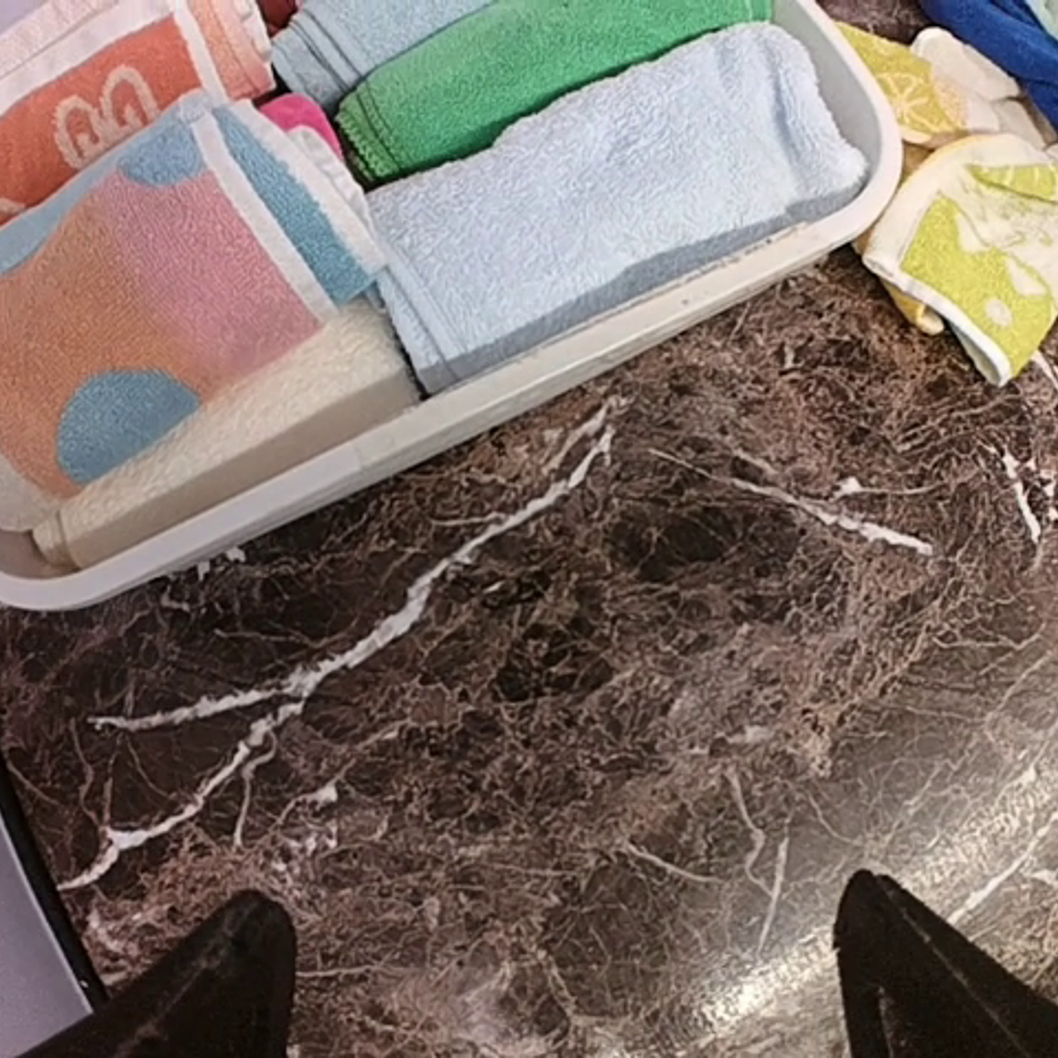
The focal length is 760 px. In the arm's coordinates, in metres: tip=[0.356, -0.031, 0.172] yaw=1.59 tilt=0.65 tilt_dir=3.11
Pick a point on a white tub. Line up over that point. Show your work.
White tub: at (3, 563)
Going straight down, the gripper lands at: (547, 799)
Offset right in the picture ~ -0.165 m
Offset up in the picture ~ 0.067 m
Picture right, in the arm's axes = (cos(yaw), sin(yaw)) = (cos(1.59), sin(1.59)) = (-0.019, 1.000)
Picture up, in the arm's axes = (-sin(yaw), cos(yaw)) = (-1.000, -0.019)
Move = offset right * picture right + offset up * picture up = -0.165 * (-0.019, 1.000) + 0.067 * (-1.000, -0.019) = (-0.064, -0.166) m
Goal = tip + move = (0.356, -0.031) + (-0.064, -0.166) = (0.292, -0.197) m
Length of the move = sqrt((-0.064)**2 + (-0.166)**2) = 0.178 m
Lined up to begin with (within 0.02 m)? 0.178 >= 0.02, so no
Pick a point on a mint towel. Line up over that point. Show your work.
Mint towel: at (439, 104)
Going straight down, the gripper lands at: (547, 799)
Offset right in the picture ~ -0.036 m
Offset up in the picture ~ 0.229 m
Picture right, in the arm's axes = (cos(yaw), sin(yaw)) = (cos(1.59), sin(1.59)) = (-0.019, 1.000)
Picture up, in the arm's axes = (-sin(yaw), cos(yaw)) = (-1.000, -0.019)
Move = offset right * picture right + offset up * picture up = -0.036 * (-0.019, 1.000) + 0.229 * (-1.000, -0.019) = (-0.228, -0.040) m
Goal = tip + move = (0.356, -0.031) + (-0.228, -0.040) = (0.128, -0.071) m
Length of the move = sqrt((-0.228)**2 + (-0.040)**2) = 0.231 m
Lined up to begin with (within 0.02 m)? 0.231 >= 0.02, so no
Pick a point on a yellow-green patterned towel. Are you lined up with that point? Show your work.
Yellow-green patterned towel: at (988, 236)
Going straight down, the gripper lands at: (547, 799)
Offset right in the picture ~ 0.194 m
Offset up in the picture ~ 0.216 m
Picture right, in the arm's axes = (cos(yaw), sin(yaw)) = (cos(1.59), sin(1.59)) = (-0.019, 1.000)
Picture up, in the arm's axes = (-sin(yaw), cos(yaw)) = (-1.000, -0.019)
Move = offset right * picture right + offset up * picture up = 0.194 * (-0.019, 1.000) + 0.216 * (-1.000, -0.019) = (-0.220, 0.190) m
Goal = tip + move = (0.356, -0.031) + (-0.220, 0.190) = (0.136, 0.159) m
Length of the move = sqrt((-0.220)**2 + 0.190**2) = 0.291 m
Lined up (within 0.02 m)? 0.291 >= 0.02, so no
